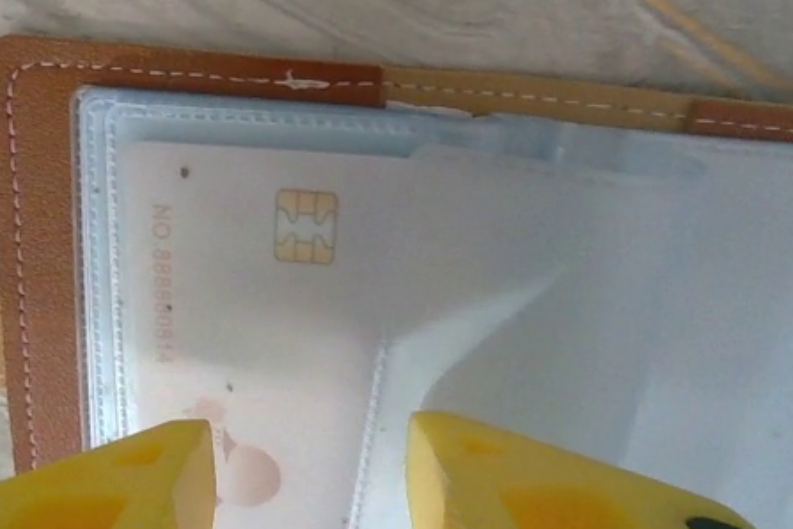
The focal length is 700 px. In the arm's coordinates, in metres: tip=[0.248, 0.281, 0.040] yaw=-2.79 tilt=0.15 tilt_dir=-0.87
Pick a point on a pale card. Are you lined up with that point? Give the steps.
Pale card: pixel (266, 293)
Spot straight below the gripper: (316, 375)
Offset right in the image ≈ -0.007 m
Offset up in the image ≈ 0.014 m
Image right, in the arm's axes = (cos(yaw), sin(yaw)) = (cos(-2.79), sin(-2.79)) = (-0.939, -0.344)
Image up, in the arm's axes = (-sin(yaw), cos(yaw)) = (0.344, -0.939)
Move = offset right * image right + offset up * image up = -0.007 * (-0.939, -0.344) + 0.014 * (0.344, -0.939) = (0.011, -0.011) m
Goal = tip + move = (0.248, 0.281) + (0.011, -0.011) = (0.259, 0.270) m
Distance to move = sqrt(0.011^2 + (-0.011)^2) = 0.016 m
Lined up (within 0.02 m)? 0.016 < 0.02, so yes
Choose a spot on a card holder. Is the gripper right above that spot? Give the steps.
Card holder: pixel (29, 240)
Spot straight below the gripper: (316, 375)
Offset right in the image ≈ -0.045 m
Offset up in the image ≈ 0.023 m
Image right, in the arm's axes = (cos(yaw), sin(yaw)) = (cos(-2.79), sin(-2.79)) = (-0.939, -0.344)
Image up, in the arm's axes = (-sin(yaw), cos(yaw)) = (0.344, -0.939)
Move = offset right * image right + offset up * image up = -0.045 * (-0.939, -0.344) + 0.023 * (0.344, -0.939) = (0.050, -0.006) m
Goal = tip + move = (0.248, 0.281) + (0.050, -0.006) = (0.298, 0.275) m
Distance to move = sqrt(0.050^2 + (-0.006)^2) = 0.050 m
Lined up (within 0.02 m)? 0.050 >= 0.02, so no
